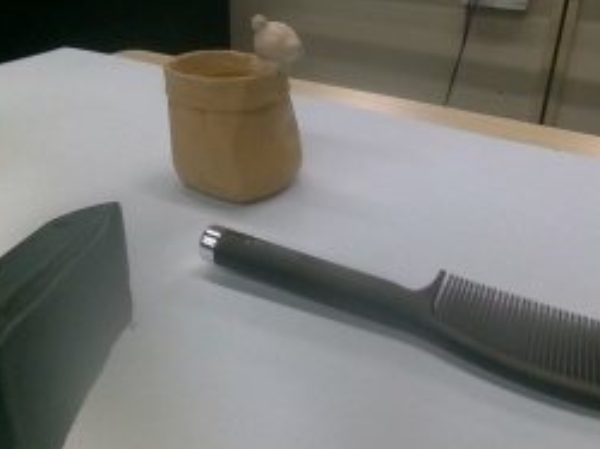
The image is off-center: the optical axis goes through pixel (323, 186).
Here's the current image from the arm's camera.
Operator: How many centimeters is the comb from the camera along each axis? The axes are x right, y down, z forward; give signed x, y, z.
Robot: (9.7, 6.7, 20.8)
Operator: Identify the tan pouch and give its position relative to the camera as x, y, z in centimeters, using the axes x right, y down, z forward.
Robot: (-5.1, -2.1, 30.4)
